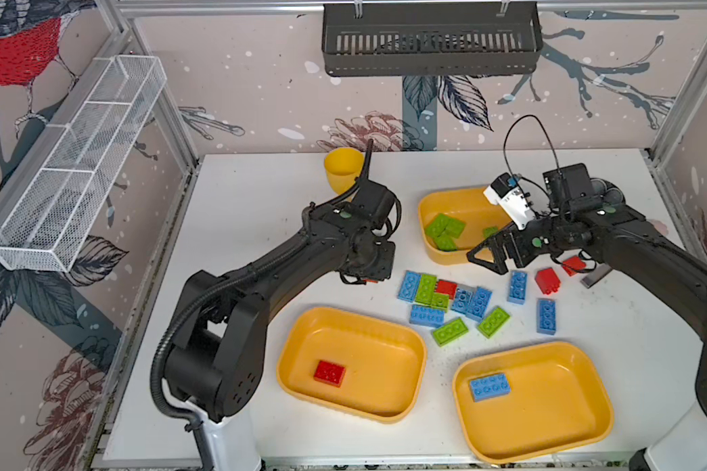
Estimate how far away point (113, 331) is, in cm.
97.8
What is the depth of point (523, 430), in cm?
82.5
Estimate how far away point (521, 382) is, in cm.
87.0
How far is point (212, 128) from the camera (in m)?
1.227
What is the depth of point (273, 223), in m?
1.127
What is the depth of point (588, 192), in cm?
72.4
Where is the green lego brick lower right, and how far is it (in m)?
(495, 318), 0.950 m
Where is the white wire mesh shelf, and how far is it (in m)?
(42, 230), 0.712 m
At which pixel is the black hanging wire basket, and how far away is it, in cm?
(371, 40), 110.3 cm
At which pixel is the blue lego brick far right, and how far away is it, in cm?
(546, 307), 95.6 cm
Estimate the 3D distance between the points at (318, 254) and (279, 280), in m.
0.076
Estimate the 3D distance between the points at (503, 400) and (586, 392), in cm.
14.7
